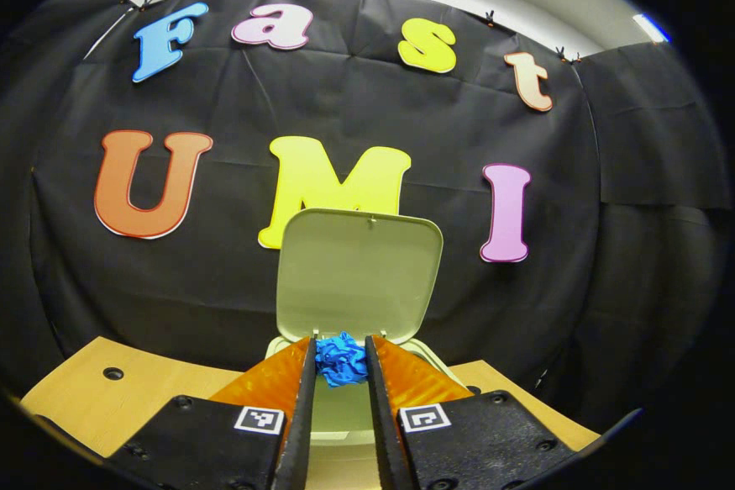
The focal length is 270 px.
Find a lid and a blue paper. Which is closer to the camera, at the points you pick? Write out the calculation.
Lid: at (359, 256), depth ≈ 28.1 cm
Blue paper: at (340, 355), depth ≈ 12.1 cm
Depths: 12.1 < 28.1
Closer to the camera: blue paper
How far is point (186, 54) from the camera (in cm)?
49.4
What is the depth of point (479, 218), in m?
0.605
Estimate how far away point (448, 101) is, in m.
0.611
